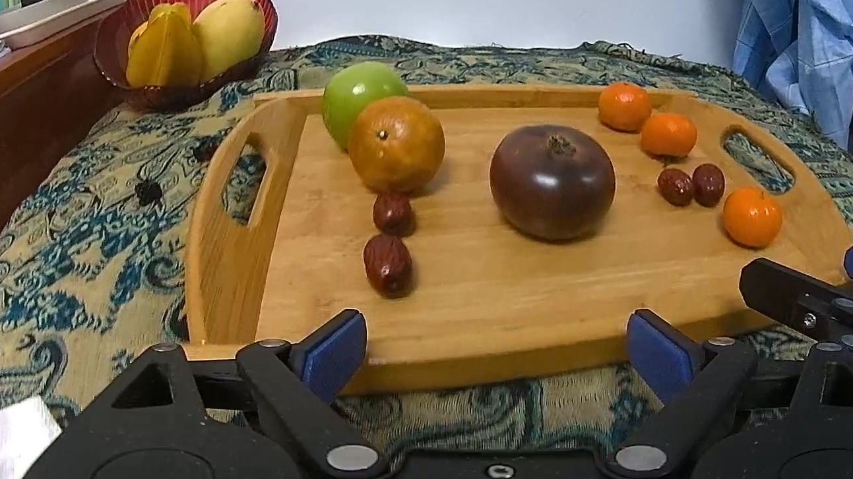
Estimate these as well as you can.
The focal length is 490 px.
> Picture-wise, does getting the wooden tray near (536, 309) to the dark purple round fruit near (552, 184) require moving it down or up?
up
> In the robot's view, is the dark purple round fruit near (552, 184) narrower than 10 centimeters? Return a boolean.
true
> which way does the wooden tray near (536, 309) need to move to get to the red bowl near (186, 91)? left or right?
left
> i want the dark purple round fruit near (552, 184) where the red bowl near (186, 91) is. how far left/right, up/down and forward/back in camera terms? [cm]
left 32.7 centimeters, up 9.5 centimeters, forward 16.4 centimeters
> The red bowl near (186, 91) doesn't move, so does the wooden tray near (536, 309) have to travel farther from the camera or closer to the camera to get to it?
farther
